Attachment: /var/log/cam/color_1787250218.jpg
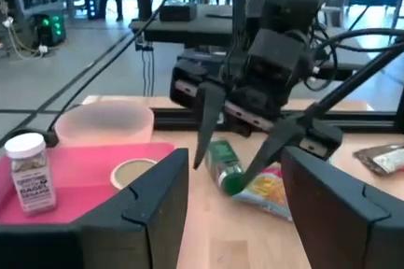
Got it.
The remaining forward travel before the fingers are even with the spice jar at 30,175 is 240 millimeters.
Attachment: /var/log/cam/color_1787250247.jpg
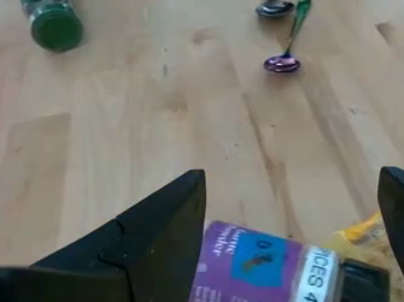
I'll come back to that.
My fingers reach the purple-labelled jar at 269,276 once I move 3 millimeters left, 75 millimeters down and 44 millimeters forward.
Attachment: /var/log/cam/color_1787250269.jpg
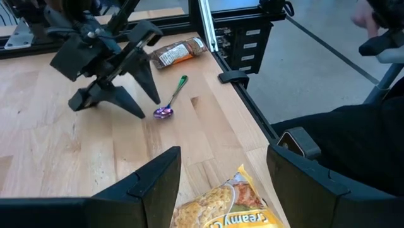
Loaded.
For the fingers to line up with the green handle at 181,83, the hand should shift 56 millimeters left.
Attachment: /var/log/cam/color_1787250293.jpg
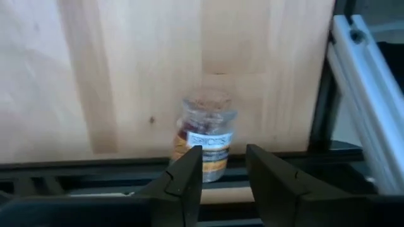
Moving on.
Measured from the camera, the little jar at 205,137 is 132 millimeters away.
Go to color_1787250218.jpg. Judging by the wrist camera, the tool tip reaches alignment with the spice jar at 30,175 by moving down.
